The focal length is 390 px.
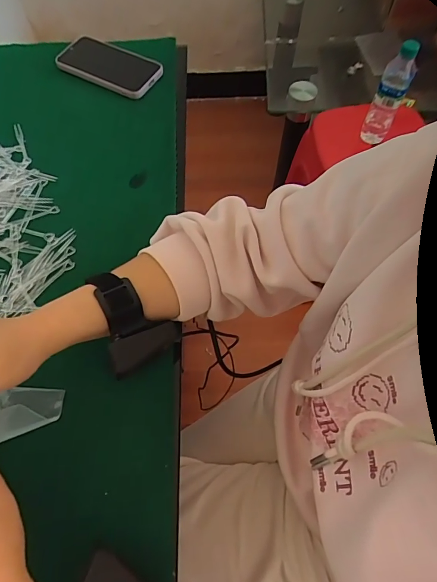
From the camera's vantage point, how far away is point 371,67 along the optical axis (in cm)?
104.2

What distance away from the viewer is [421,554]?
226 millimetres

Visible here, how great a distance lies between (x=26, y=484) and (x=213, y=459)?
253 mm

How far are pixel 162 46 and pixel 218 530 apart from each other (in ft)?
2.24

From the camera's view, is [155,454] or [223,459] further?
[223,459]

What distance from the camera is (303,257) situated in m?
0.36

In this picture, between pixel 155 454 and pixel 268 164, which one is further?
pixel 268 164

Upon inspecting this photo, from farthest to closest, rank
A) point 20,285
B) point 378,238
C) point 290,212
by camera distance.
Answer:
point 20,285, point 290,212, point 378,238

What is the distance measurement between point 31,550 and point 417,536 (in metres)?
0.38

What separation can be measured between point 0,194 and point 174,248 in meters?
0.26

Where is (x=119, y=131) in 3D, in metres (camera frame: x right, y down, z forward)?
(-0.146, -0.235, 0.575)

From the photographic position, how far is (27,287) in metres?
0.44

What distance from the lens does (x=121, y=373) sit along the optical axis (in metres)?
0.35

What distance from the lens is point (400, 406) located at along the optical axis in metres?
0.29

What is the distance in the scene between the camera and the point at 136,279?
0.38m

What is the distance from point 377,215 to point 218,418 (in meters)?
0.43

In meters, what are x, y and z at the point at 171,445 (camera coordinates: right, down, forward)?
(-0.060, 0.197, 0.498)

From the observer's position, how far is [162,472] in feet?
1.59

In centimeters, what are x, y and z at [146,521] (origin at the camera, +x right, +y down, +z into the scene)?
(-8.4, 27.0, 45.7)

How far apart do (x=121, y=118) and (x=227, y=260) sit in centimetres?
32.5

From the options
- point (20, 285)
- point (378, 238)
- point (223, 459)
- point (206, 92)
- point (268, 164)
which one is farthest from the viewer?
point (206, 92)

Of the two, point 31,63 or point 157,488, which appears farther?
point 31,63

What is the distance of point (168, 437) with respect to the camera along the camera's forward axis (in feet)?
1.64
